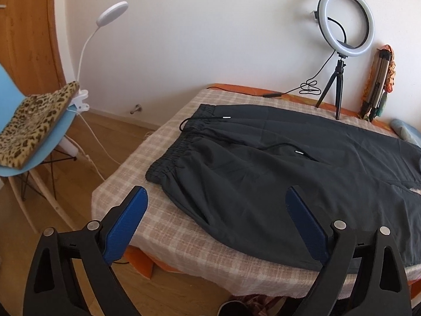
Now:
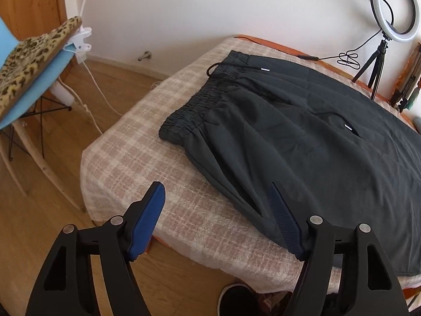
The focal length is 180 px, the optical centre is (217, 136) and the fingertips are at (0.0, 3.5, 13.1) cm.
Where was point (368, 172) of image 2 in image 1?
[315, 187]
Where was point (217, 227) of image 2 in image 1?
[184, 235]
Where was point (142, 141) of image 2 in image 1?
[134, 183]
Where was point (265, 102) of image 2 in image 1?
[219, 147]
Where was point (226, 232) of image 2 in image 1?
[191, 239]
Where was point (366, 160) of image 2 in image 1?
[311, 177]
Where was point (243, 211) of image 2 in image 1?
[201, 225]
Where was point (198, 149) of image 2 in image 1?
[169, 186]
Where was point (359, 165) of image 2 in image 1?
[304, 182]
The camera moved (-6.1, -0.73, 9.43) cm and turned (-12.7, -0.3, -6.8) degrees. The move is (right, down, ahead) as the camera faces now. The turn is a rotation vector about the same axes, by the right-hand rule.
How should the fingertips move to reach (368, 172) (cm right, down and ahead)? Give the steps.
In image 1: (315, 187)
Lens distortion: too large to triangulate
Estimated depth ≈ 19.3 cm
Right of the camera ≈ 22.6 cm
Down from the camera ≈ 5.4 cm
Offset = (right, down, depth) − fingertips = (22.6, 5.4, 19.3) − (0.0, 3.5, 13.1) = (22.6, 1.9, 6.2) cm
Would closing now pinch that exact spot? no
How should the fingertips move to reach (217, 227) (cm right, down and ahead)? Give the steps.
In image 1: (184, 235)
Lens distortion: too large to triangulate
Estimated depth ≈ 17.2 cm
Right of the camera ≈ 0.0 cm
Down from the camera ≈ 9.5 cm
Offset = (right, down, depth) − fingertips = (0.0, 9.5, 17.2) − (0.0, 3.5, 13.1) = (0.0, 6.0, 4.1) cm
Would closing now pinch that exact spot? no
